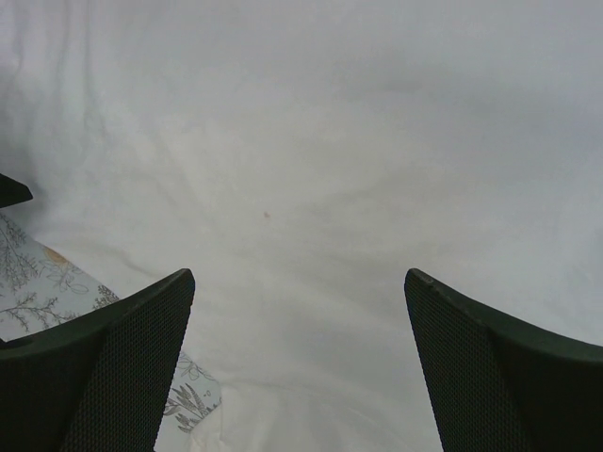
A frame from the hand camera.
the white cloth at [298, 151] along-axis offset from the gripper tips (centimeters) ... 14.2
fingertip-to-white cloth lateral offset (centimeters) ... left by 0.2
